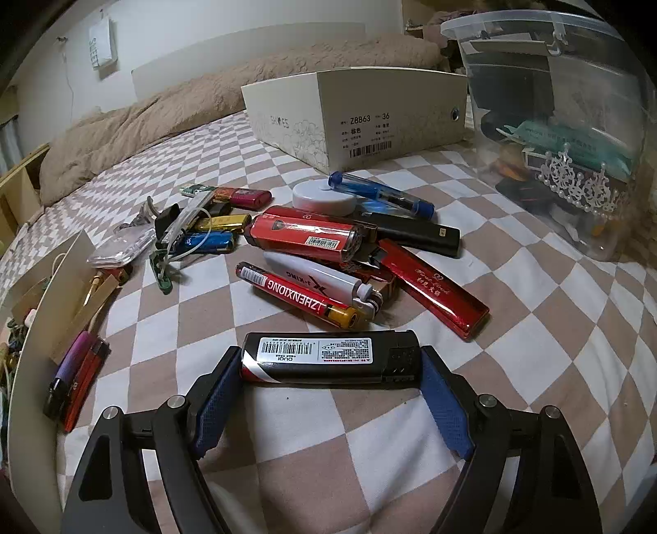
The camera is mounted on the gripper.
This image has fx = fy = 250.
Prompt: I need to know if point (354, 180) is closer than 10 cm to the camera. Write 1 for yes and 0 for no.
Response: 0

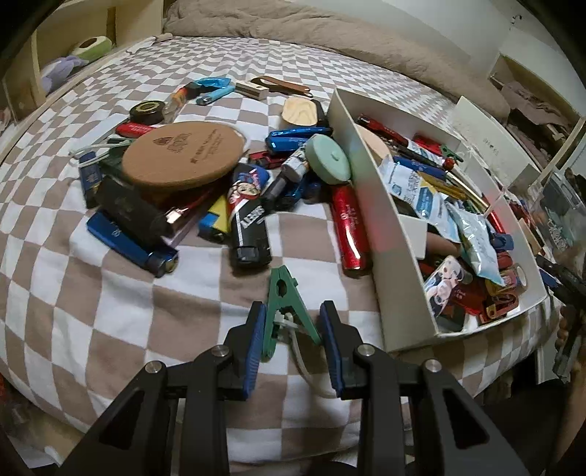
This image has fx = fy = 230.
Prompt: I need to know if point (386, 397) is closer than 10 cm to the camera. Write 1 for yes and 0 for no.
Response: 1

